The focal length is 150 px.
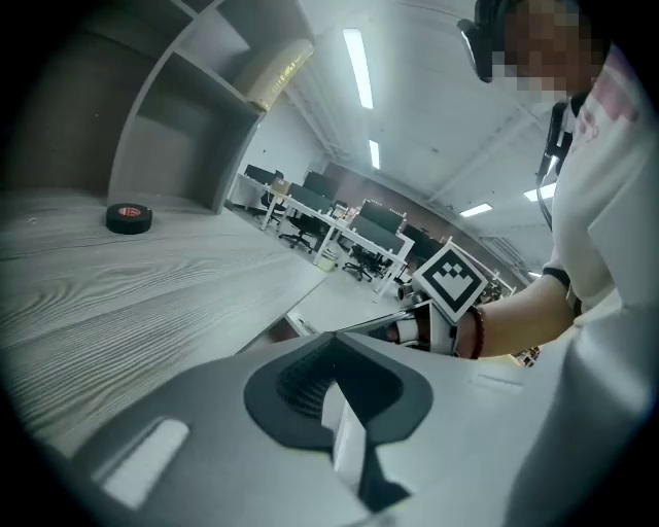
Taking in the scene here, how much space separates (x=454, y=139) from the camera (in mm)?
1654

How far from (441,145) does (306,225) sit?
109.13 inches

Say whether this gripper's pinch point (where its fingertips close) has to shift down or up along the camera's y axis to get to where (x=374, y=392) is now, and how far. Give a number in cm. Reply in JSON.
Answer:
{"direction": "down", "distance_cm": 1.9}

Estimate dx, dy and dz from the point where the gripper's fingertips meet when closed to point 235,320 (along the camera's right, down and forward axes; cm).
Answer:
(-9.9, 0.7, 1.8)

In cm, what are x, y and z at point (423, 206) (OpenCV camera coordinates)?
(269.8, -147.3, 404.9)

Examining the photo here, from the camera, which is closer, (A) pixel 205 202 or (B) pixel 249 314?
(B) pixel 249 314

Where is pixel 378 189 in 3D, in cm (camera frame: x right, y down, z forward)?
(141.8, -201.5, 437.4)

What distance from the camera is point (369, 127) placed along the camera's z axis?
252.7cm

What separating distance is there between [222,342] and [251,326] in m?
0.033

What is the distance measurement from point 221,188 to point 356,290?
227.5cm

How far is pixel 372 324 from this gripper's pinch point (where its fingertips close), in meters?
0.063

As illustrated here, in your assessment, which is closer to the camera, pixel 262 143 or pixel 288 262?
pixel 288 262

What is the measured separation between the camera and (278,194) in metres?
2.482

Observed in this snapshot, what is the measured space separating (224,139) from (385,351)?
0.539 metres

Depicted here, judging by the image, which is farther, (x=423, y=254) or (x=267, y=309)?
(x=423, y=254)

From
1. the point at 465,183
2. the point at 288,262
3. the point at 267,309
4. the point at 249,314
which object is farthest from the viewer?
the point at 465,183

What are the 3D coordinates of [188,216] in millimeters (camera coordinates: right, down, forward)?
(-291, -82, 248)

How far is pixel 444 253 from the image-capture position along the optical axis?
14.9 centimetres

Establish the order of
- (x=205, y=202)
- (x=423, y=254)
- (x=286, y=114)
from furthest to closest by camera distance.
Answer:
(x=423, y=254) → (x=286, y=114) → (x=205, y=202)

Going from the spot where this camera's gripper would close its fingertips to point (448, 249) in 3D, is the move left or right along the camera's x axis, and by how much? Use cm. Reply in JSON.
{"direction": "right", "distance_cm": 12.2}

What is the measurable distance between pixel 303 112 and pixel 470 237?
554.9 cm

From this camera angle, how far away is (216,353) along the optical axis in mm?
91

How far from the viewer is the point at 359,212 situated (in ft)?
7.245

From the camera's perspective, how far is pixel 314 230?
2770 mm

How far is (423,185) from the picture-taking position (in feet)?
11.790

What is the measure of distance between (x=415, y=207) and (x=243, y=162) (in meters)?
4.551

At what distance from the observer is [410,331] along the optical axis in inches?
5.73
